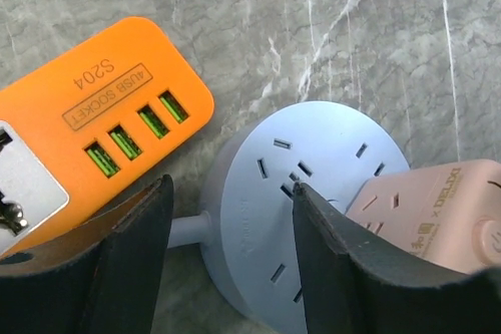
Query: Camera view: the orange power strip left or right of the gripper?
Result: left
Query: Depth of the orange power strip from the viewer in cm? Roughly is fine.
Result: 12 cm
